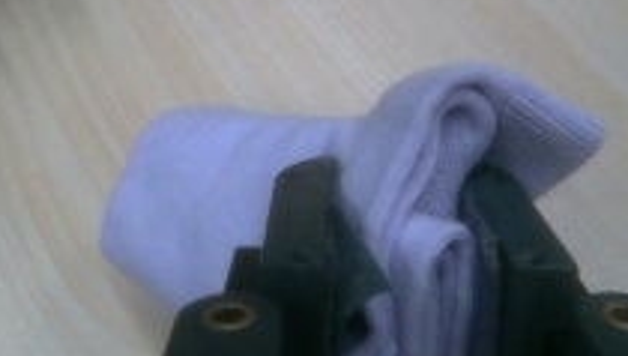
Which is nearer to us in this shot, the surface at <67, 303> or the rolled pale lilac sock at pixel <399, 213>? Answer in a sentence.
The rolled pale lilac sock at pixel <399, 213> sits closer.
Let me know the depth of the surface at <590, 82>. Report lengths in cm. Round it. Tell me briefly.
About 16 cm from the camera.
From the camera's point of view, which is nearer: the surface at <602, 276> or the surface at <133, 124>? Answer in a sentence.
That's the surface at <602, 276>.
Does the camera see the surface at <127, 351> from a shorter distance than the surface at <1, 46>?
Yes.
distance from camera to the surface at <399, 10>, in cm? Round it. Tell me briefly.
Roughly 18 cm.
